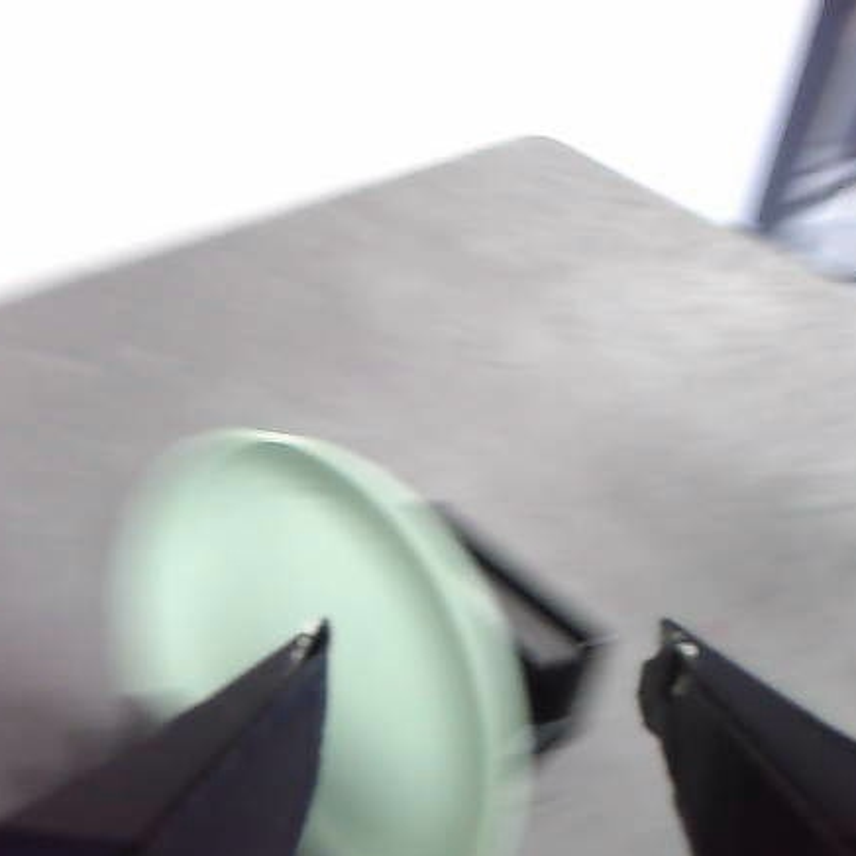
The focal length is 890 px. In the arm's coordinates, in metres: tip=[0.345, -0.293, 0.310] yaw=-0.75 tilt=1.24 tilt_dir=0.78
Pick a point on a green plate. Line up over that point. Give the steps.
Green plate: at (262, 535)
Where the gripper would land: below the image
Error right in the image ≈ -0.080 m
Error up in the image ≈ 0.185 m
Image right, in the arm's axes = (cos(yaw), sin(yaw)) = (cos(-0.75), sin(-0.75)) = (0.732, -0.682)
Image up, in the arm's axes = (-sin(yaw), cos(yaw)) = (0.682, 0.732)
Move = error right × image right + error up × image up = -0.080 × (0.732, -0.682) + 0.185 × (0.682, 0.732) = (0.068, 0.190) m
New position = tip + move = (0.345, -0.293) + (0.068, 0.190) = (0.413, -0.103) m
Length of the move = √(0.068² + 0.190²) = 0.202 m
Lined up before the move (within 0.02 m)? 0.202 ≥ 0.02, so no
